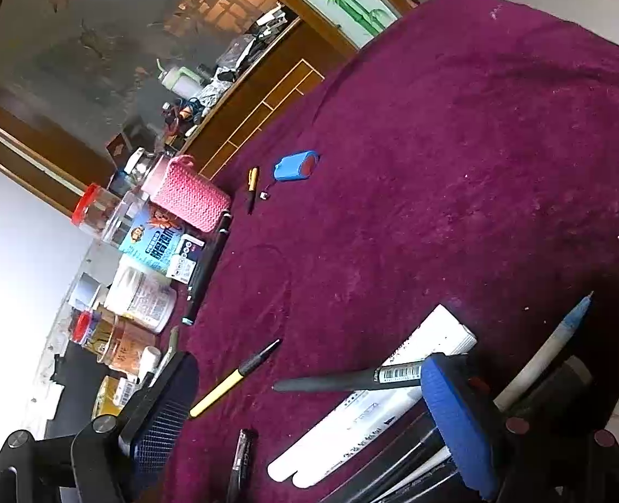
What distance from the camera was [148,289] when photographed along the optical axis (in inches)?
19.34

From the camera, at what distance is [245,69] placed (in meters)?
1.022

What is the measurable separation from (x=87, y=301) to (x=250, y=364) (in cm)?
44.9

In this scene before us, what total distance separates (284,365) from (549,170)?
22.0 cm

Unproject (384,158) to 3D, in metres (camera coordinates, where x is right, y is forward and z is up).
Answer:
(0.065, 0.281, 0.081)

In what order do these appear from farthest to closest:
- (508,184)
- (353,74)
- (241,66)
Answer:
(241,66) → (353,74) → (508,184)

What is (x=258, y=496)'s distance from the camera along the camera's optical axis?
7.16 inches

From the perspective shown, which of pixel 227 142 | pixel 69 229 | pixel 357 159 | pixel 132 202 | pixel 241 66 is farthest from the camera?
pixel 69 229

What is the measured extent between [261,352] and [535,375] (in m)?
0.209

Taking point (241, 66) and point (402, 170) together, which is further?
point (241, 66)

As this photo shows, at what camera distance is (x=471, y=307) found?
15.3 cm

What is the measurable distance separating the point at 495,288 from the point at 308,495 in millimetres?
154

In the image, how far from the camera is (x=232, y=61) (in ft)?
3.455

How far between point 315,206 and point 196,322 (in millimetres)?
220

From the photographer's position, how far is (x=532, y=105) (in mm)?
176

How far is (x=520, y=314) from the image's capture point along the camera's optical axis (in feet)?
0.426

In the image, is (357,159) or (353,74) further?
(353,74)

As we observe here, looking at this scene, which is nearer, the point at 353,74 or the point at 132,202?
the point at 353,74

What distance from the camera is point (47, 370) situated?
3.916 feet

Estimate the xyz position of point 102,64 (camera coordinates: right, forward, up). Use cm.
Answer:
(-87.8, 106.6, 81.0)

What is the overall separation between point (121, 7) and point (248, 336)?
136.7cm

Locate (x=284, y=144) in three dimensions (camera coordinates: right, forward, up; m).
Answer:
(-0.038, 0.505, 0.167)

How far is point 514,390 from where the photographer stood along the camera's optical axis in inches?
4.15
